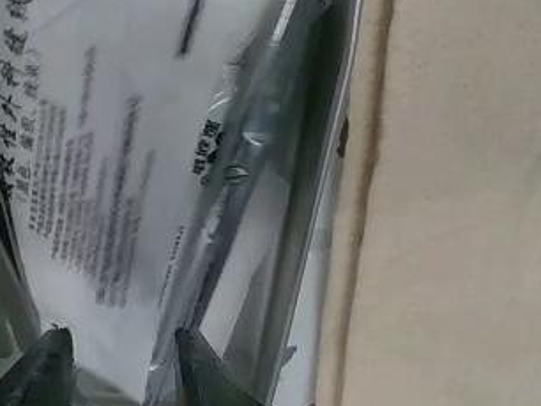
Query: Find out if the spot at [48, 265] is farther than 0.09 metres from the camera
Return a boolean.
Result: true
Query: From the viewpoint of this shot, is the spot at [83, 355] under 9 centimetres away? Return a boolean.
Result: false
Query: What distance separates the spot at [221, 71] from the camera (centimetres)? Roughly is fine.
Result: about 13 centimetres
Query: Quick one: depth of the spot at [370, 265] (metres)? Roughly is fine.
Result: about 0.19 metres
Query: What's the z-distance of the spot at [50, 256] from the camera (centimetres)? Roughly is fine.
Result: about 16 centimetres
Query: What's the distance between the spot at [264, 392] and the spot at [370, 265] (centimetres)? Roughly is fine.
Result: about 5 centimetres
